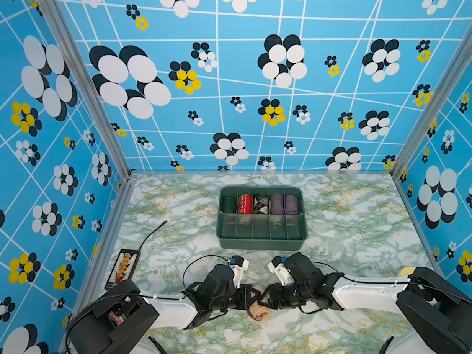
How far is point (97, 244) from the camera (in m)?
1.051
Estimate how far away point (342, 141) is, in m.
1.144
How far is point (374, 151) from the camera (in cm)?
117.9
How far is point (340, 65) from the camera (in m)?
0.915
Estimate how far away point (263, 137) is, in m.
1.137
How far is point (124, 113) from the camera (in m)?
1.045
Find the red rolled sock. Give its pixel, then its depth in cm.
(245, 201), 104.8 cm
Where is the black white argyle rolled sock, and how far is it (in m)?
(260, 202), 1.044 m
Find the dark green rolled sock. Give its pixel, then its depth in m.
(229, 203), 1.050 m
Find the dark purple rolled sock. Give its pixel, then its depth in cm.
(291, 201), 104.6 cm
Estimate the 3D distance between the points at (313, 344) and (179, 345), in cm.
38.0
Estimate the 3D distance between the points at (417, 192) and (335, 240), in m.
0.406
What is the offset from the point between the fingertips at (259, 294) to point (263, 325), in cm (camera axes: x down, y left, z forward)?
8.3, -1.1, -2.7
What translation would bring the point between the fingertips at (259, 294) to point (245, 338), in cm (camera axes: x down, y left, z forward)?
10.9, 4.4, -4.9
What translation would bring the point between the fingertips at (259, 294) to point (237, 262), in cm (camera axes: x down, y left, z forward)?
-10.8, 6.7, -4.4
